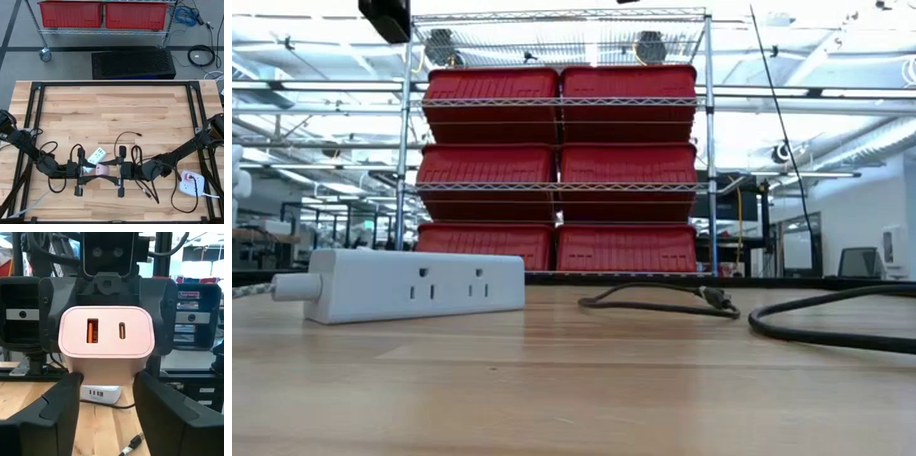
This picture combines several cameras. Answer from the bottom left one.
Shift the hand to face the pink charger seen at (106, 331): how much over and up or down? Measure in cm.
left by 0 / up by 3
